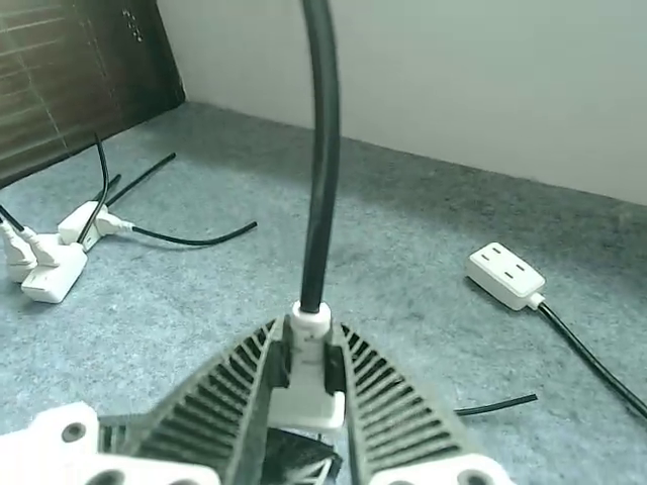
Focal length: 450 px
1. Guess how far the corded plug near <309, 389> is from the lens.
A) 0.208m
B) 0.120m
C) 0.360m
B)
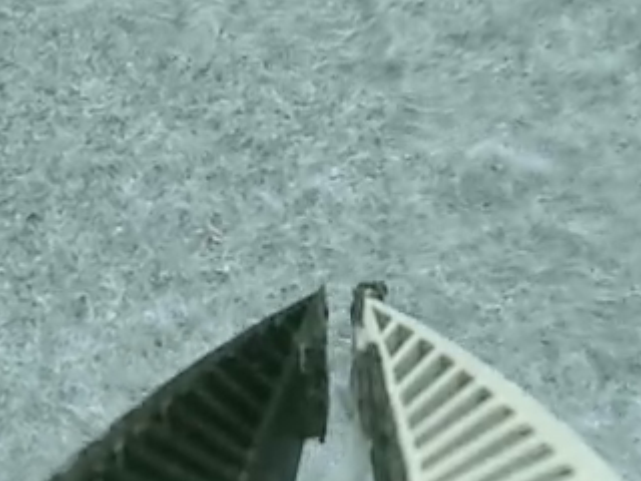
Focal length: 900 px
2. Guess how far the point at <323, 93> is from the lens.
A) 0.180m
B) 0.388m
A)
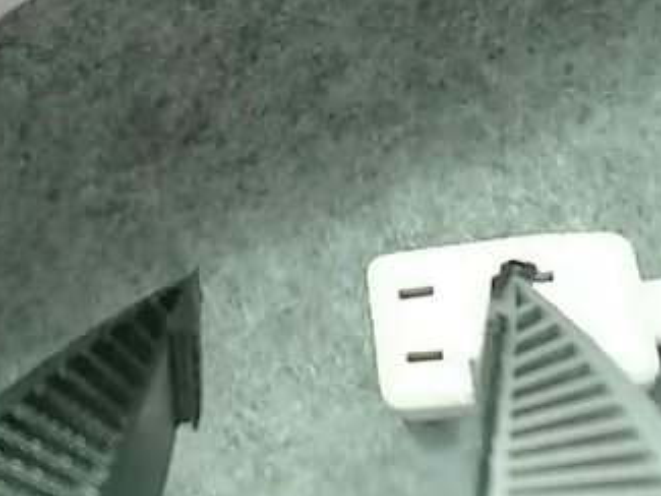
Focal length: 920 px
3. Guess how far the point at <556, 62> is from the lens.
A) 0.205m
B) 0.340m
A)
